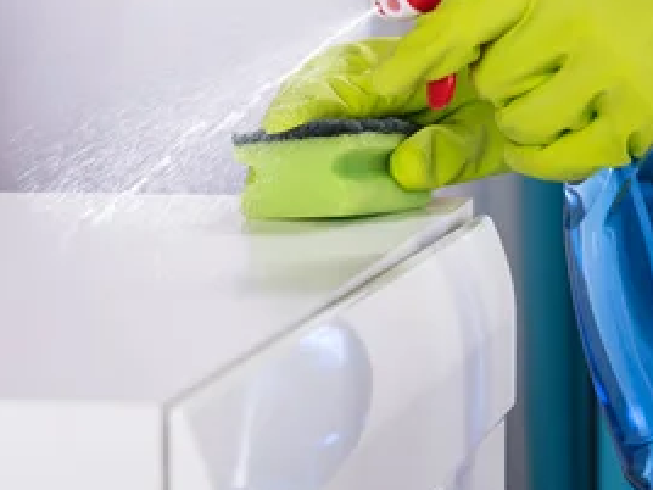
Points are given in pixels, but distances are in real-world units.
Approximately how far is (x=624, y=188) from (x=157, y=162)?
2.39 feet

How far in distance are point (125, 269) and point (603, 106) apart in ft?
0.86

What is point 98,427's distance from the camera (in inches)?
23.0

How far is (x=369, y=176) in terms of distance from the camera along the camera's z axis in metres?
0.97

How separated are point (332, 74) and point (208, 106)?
0.89m

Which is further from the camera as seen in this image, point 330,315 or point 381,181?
point 381,181

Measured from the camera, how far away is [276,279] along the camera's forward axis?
81cm

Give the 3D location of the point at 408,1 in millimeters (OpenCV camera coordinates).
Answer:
(39, -116, 894)

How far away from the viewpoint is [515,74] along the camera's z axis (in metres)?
0.94

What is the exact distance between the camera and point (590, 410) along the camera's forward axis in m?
2.31

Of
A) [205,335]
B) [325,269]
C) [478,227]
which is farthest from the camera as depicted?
[478,227]

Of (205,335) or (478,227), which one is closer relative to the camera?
(205,335)

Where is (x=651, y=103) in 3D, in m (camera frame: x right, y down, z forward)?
(0.16, -0.07, 0.94)

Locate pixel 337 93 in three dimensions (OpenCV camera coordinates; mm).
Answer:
(6, -82, 1018)

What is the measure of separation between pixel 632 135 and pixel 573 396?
1.40 m

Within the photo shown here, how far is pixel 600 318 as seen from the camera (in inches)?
40.6

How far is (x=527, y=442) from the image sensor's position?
234 cm

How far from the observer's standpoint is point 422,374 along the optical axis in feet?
2.66

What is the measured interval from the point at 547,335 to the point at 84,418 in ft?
5.80

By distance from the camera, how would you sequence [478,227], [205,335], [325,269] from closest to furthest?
[205,335]
[325,269]
[478,227]

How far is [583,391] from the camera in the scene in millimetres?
2310

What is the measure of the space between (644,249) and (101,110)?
0.71 m

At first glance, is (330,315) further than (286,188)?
No
